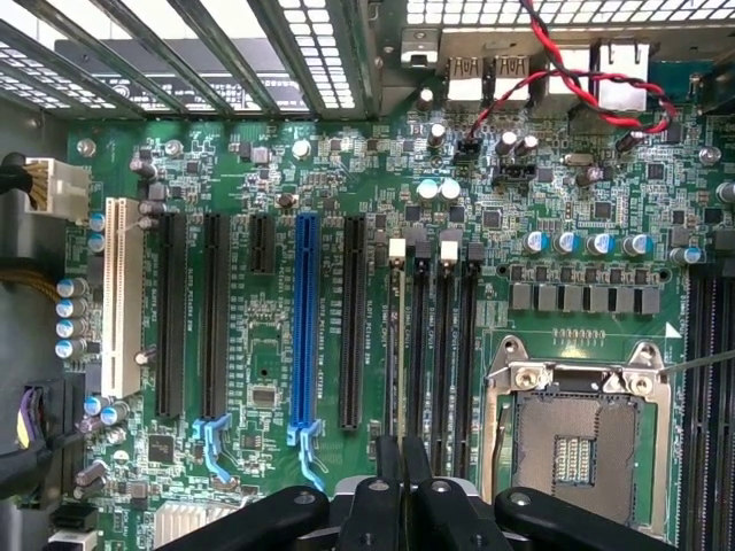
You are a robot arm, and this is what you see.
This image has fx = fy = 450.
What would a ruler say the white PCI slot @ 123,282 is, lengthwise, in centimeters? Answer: 8.5
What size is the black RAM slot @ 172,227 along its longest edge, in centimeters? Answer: 8.9
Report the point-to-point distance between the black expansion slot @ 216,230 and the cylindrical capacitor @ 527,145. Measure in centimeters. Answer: 13.5
